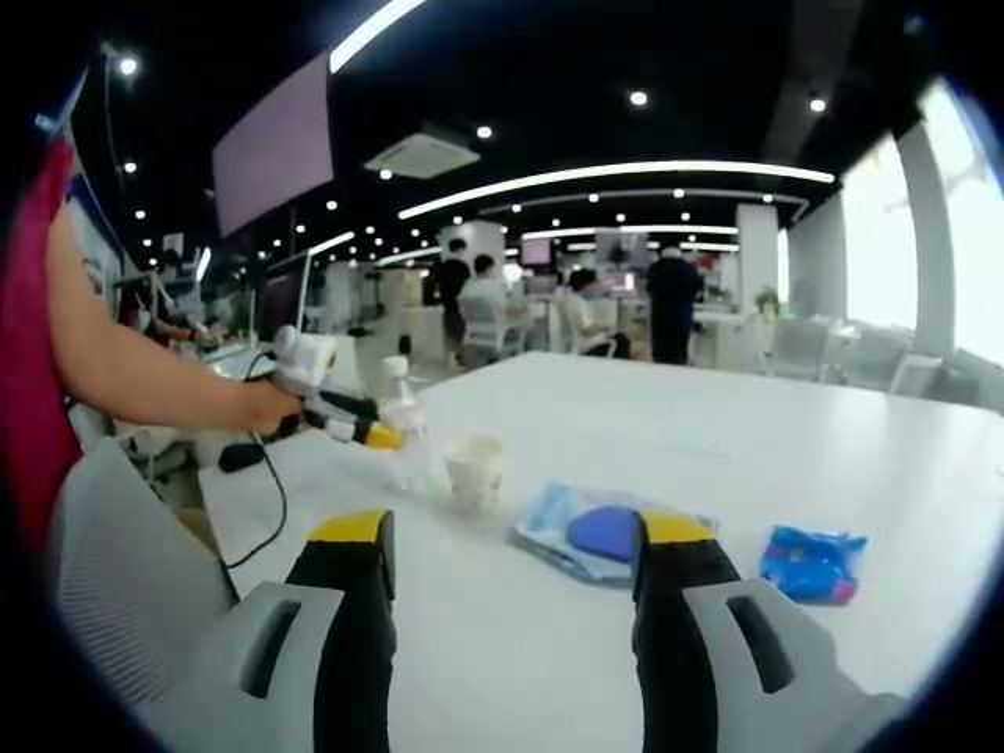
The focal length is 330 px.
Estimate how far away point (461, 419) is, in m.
0.67
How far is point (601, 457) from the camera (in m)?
0.49
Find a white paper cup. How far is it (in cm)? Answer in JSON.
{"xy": [476, 455], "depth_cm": 37.5}
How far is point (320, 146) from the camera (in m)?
0.49
